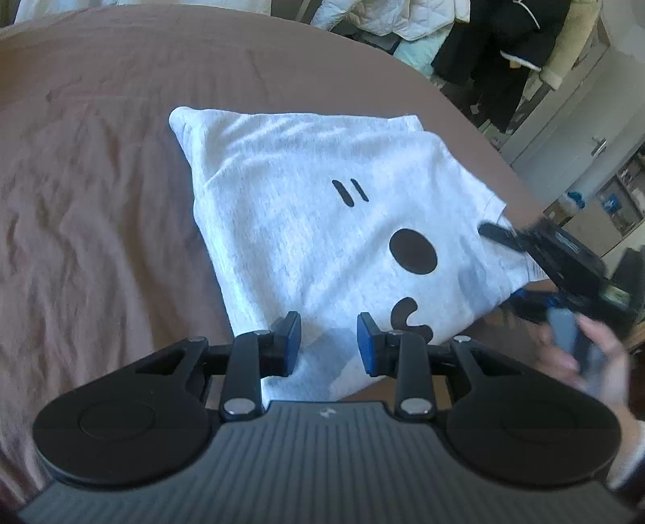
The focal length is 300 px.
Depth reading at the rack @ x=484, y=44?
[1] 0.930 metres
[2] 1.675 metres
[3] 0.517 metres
[1]

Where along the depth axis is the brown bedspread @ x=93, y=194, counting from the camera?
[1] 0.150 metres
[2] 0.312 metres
[1]

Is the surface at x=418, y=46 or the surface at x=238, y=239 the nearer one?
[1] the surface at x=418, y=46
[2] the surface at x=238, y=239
[2]

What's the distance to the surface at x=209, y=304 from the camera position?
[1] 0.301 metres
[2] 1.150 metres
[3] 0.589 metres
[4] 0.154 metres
[4]

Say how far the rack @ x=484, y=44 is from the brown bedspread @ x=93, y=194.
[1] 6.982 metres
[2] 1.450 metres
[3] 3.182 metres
[2]

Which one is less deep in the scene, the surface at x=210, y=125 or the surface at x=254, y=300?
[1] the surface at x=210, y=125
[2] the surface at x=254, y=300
[2]

